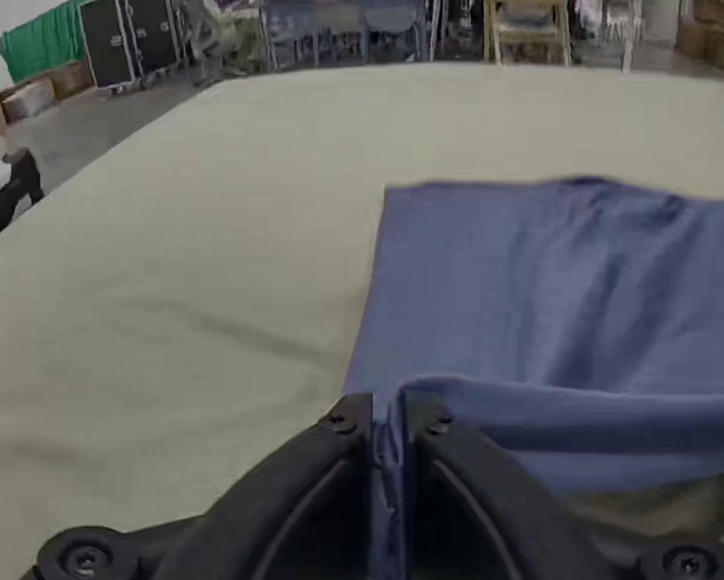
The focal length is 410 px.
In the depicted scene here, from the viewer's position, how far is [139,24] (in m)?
3.819

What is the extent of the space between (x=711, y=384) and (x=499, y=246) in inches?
8.42

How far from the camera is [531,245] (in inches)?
13.68

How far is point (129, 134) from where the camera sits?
9.170ft

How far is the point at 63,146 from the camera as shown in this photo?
292.8 centimetres

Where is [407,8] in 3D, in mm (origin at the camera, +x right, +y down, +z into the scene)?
(304, -1957, 2411)

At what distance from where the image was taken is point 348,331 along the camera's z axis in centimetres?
36.4

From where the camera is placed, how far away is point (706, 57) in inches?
137.77

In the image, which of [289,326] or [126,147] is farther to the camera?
[126,147]

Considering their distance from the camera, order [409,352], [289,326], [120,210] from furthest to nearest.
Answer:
[120,210]
[289,326]
[409,352]

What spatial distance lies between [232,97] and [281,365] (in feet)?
3.423

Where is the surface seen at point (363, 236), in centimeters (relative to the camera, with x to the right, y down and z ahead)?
(0.1, -6.1, 47.0)

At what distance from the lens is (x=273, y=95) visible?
1059 mm

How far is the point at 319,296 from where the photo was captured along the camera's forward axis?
1.328ft

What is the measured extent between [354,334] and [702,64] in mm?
5963

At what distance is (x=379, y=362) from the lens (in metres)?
0.317

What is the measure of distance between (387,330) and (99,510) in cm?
27.4

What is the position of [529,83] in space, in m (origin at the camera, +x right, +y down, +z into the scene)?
(0.443, -0.536, 0.932)

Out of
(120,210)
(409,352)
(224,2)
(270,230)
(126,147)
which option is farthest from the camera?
(224,2)

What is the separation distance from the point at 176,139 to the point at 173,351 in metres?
0.693

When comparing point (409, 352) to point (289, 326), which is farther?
point (289, 326)

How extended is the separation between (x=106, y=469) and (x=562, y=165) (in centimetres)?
66.4

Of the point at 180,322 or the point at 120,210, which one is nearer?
the point at 180,322
